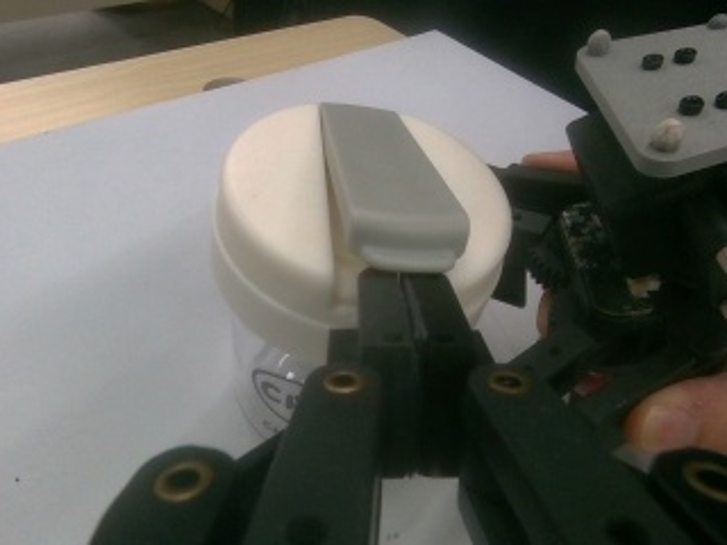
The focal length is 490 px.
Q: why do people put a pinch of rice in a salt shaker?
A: The rice soaks up moisture so the salt doesn't clump.
Q: how far away is the white lid at (323, 228) from the camera in this shot
A: 10.6 cm
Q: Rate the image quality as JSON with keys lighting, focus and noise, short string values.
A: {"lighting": "dim indoor light", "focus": "slightly soft", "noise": "some visible grain"}
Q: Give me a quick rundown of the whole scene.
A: A black gripper with brass-coloured joints reaches in from the bottom, its closed tips at the end of a grey flap on a round off-white lid. The lid sits on a clear container with dark printed lettering, standing on a white surface with a light wood edge behind it. On the right, a hand is by another black mechanism with a grey plate on top.
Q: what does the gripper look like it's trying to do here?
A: It looks like the gripper is working the grey flip-up handle on a container's lid, probably to lift or open it.
Q: Not the pixel distance, the real one: how far is the spot at (496, 221) from the white lid at (323, 228)?
A: 4.9 cm
